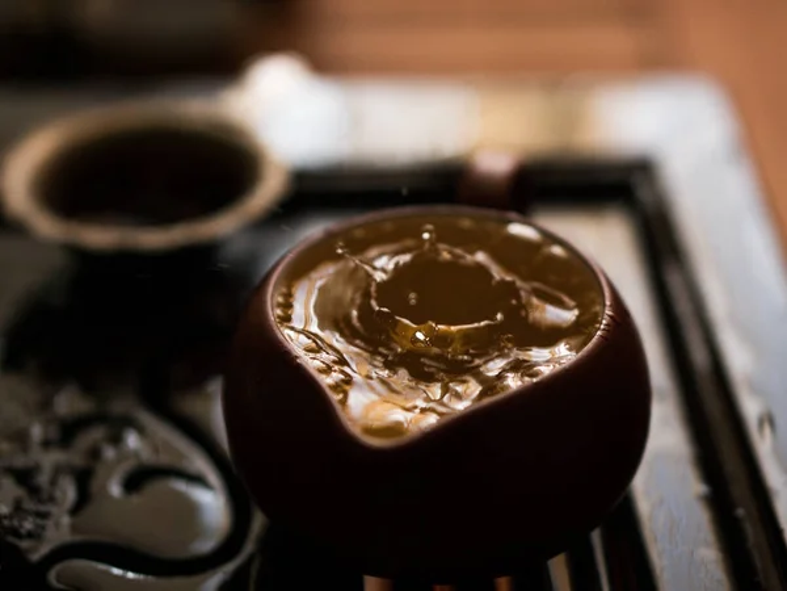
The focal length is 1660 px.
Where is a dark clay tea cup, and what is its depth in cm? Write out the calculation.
Pixel: (437, 392)
Endpoints: (228, 388), (649, 395)
Size in pixels = sqrt((649 - 228)**2 + (395 - 388)**2) = 421 px
Actual size ~ 8.5 cm
Distance = focal length * actual size / size in pixels = 1660 * 8.5 / 421 = 33.5 cm
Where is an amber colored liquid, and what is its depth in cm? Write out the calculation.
Pixel: (434, 314)
Endpoints: (282, 332), (602, 296)
Size in pixels = sqrt((602 - 282)**2 + (332 - 296)**2) = 322 px
Actual size ~ 6.7 cm
Distance = focal length * actual size / size in pixels = 1660 * 6.7 / 322 = 34.5 cm
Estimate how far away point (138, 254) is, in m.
0.428
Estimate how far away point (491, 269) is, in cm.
35.8
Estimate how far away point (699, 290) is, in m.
0.442
